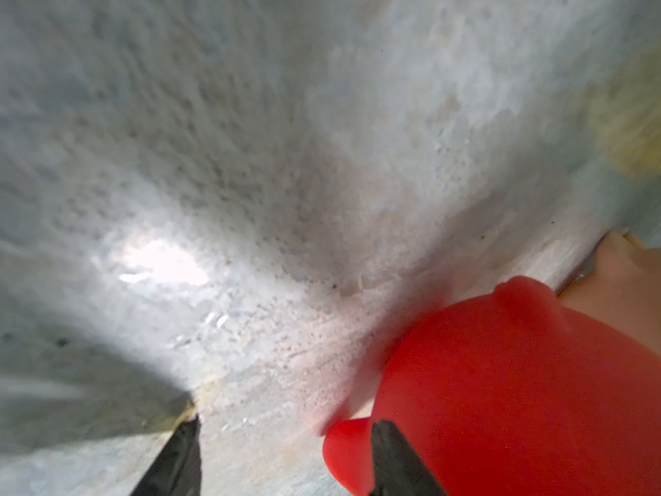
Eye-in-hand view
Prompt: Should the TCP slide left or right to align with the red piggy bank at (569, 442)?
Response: Should be right.

